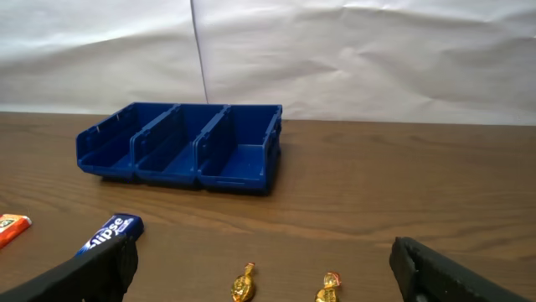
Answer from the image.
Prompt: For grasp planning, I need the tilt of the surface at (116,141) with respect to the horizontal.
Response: ~84 degrees

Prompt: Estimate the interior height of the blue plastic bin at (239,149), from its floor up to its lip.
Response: ~7.9 cm

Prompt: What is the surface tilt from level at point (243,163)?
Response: ~2 degrees

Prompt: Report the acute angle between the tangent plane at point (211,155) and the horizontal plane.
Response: ~84 degrees

